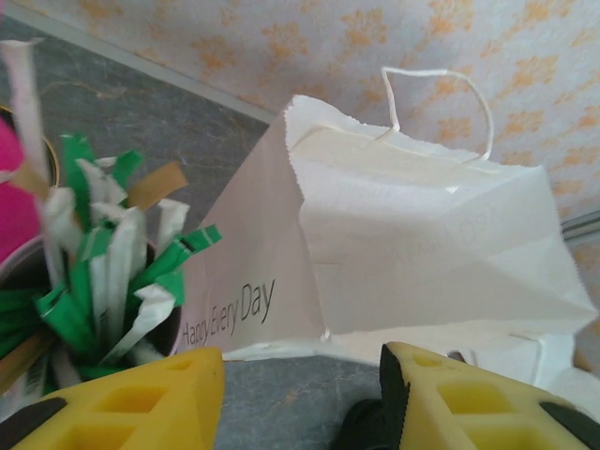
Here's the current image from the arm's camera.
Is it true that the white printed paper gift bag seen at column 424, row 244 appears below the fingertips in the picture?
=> No.
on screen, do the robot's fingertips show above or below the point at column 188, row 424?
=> Above.
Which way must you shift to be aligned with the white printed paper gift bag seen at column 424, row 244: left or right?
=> Right.
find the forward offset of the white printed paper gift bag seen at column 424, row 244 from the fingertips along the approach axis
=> 0.235 m.
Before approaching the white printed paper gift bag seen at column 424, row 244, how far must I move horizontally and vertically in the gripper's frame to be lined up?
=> Right 0.116 m, down 0.093 m.
